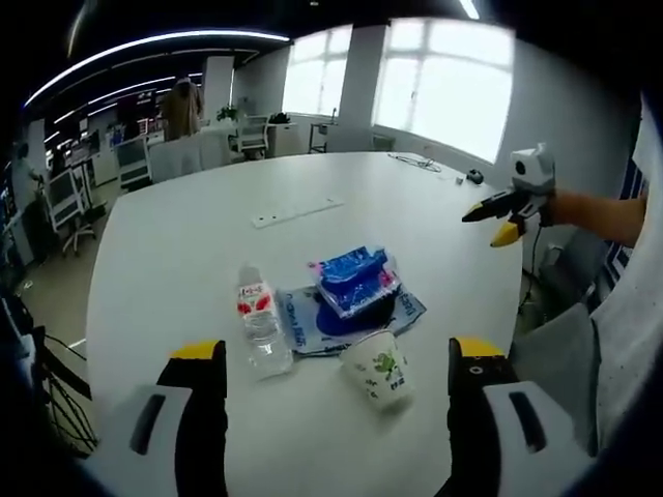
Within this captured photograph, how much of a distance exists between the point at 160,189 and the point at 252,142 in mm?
2708

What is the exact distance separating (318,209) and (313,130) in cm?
295.3

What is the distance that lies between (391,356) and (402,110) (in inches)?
115.51

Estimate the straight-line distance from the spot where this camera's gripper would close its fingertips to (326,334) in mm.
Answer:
172

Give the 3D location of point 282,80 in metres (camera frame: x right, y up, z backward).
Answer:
(-1.181, 3.541, -3.557)

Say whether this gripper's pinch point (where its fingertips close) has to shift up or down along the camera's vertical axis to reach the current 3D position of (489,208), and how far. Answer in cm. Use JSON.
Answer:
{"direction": "up", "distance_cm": 11.5}

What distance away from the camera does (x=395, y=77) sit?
2173 mm

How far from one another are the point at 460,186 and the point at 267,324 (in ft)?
4.433

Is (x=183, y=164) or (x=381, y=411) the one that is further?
(x=183, y=164)

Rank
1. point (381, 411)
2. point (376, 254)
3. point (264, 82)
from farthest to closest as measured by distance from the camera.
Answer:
1. point (264, 82)
2. point (376, 254)
3. point (381, 411)

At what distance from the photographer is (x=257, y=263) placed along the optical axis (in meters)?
0.390

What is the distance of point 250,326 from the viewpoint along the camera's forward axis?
0.751 feet

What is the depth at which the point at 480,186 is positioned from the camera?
1.352 meters

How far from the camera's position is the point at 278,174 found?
2.702ft

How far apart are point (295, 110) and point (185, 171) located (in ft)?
12.108

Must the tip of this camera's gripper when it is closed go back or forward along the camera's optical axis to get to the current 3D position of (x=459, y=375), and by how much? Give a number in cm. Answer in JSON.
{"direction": "back", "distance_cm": 5.5}

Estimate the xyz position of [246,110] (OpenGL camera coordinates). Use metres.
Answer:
(-2.547, 3.780, -4.824)

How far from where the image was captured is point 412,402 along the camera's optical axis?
0.697ft

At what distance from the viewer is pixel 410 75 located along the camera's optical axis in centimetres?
202.1

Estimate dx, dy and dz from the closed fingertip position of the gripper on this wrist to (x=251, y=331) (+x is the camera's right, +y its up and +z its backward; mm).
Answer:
(-98, -49, -101)

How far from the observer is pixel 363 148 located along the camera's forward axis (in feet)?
5.850

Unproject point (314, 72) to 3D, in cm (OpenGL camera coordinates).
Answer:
(-42.0, 313.6, -302.0)

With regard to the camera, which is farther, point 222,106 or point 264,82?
point 222,106

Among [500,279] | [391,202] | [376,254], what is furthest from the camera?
[391,202]

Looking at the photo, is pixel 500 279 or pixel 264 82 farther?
pixel 264 82

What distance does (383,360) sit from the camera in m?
0.206

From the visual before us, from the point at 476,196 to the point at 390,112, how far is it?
80.51 inches
